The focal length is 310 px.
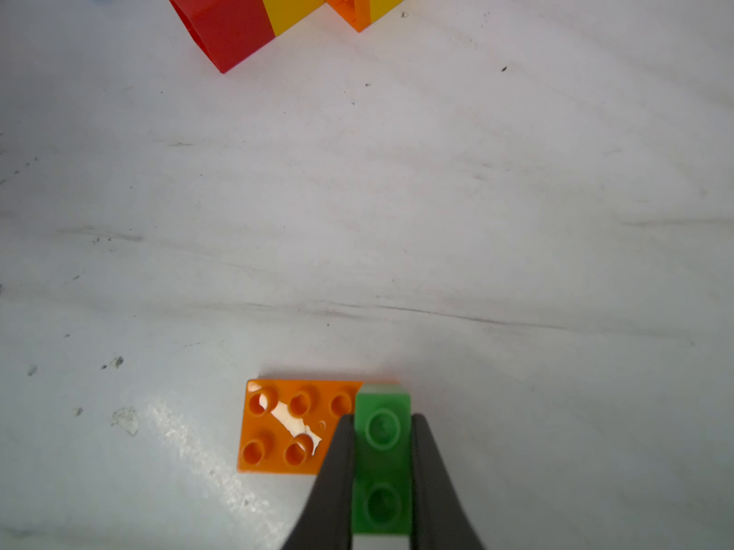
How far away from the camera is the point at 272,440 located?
4.74 inches

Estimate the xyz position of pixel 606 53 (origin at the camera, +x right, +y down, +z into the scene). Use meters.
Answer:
(0.136, -0.117, 0.164)

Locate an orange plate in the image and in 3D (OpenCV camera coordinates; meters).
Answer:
(285, 428), at (-0.031, 0.054, 0.121)

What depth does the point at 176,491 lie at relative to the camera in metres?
0.131

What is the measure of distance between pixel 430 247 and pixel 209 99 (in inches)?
5.73

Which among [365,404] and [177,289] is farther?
[177,289]

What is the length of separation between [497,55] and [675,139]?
0.102 meters

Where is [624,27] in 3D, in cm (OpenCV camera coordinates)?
(15.0, -13.4, 16.7)

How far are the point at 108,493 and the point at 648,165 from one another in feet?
0.923

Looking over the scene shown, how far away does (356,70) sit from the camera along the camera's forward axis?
0.172m

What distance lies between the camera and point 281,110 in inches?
6.66

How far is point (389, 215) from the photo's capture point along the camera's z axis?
15.1 centimetres

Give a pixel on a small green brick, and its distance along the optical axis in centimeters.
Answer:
(381, 458), 8.5 centimeters

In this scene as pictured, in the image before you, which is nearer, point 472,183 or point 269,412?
point 269,412

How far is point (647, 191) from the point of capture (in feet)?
0.474

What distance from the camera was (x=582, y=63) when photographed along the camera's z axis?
16.3 centimetres

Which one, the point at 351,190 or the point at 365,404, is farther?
the point at 351,190

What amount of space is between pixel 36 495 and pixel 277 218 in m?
0.144

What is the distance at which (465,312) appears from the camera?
13.8cm
